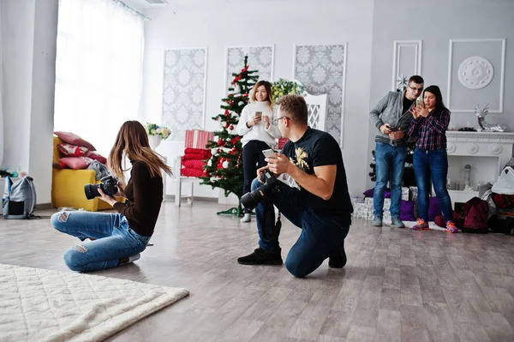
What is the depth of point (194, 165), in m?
6.559
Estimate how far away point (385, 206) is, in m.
5.699
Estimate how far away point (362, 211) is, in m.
5.836
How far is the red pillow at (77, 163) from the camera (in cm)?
555.1
